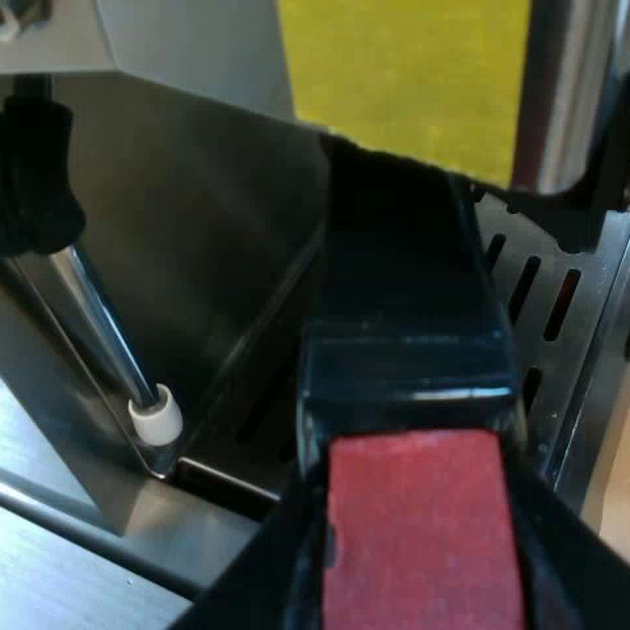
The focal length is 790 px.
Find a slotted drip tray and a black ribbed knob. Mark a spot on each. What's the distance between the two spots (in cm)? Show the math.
Slotted drip tray: at (545, 297), depth ≈ 29.3 cm
Black ribbed knob: at (15, 176), depth ≈ 14.8 cm
Difference in the image plane ≈ 12.8 cm
Depth difference = 29.3 − 14.8 = 14.5 cm
Distance = √(difference in the image plane² + depth difference²) = √(12.8² + 14.5²) = 19.3 cm
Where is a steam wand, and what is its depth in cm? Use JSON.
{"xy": [106, 327], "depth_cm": 19.0}
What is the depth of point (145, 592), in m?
0.233
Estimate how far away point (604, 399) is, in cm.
26.9
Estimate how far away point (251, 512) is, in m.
0.243
